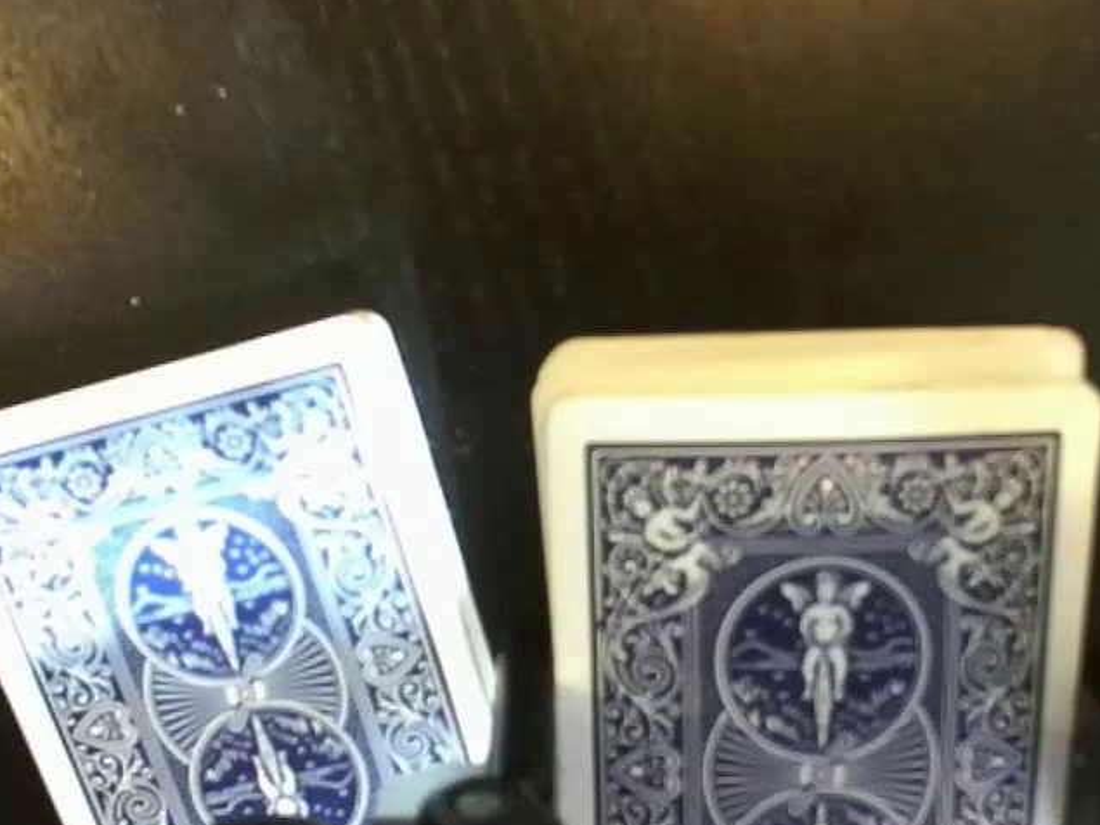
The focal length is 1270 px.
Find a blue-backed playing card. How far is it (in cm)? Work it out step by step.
Pixel: (816, 553)
Endpoints: (560, 687), (1071, 690)
Size in pixels = sqrt((1071 - 560)^2 + (690 - 687)^2) = 511 px
Actual size: about 6.1 cm
Depth = focal length * actual size / size in pixels = 1270 * 6.1 / 511 = 15.2 cm
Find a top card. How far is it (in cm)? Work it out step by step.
Pixel: (186, 513)
Endpoints: (5, 688), (443, 510)
Size in pixels = sqrt((443 - 5)^2 + (688 - 510)^2) = 473 px
Actual size: about 6.6 cm
Depth = focal length * actual size / size in pixels = 1270 * 6.6 / 473 = 17.7 cm
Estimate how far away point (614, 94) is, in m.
0.152
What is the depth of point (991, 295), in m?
0.157
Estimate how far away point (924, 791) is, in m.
0.154
